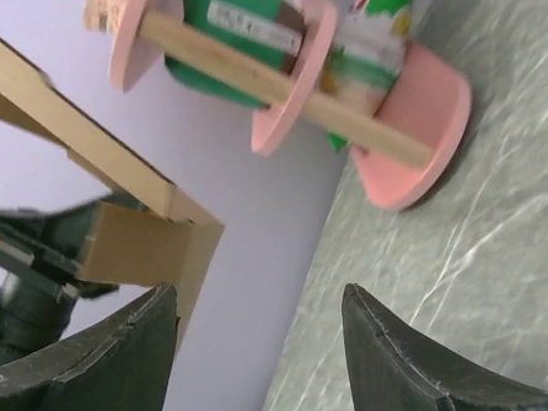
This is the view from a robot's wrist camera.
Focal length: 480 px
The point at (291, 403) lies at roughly 66 centimeters from the camera.
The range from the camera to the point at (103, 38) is 80 centimeters.
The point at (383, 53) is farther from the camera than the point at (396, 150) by 17 centimeters.
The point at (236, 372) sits 78 centimeters from the camera.
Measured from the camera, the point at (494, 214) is 43 centimeters away.
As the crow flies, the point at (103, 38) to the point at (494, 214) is 66 centimeters.
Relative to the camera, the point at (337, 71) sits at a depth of 68 centimeters.
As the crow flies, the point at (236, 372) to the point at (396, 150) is 47 centimeters.
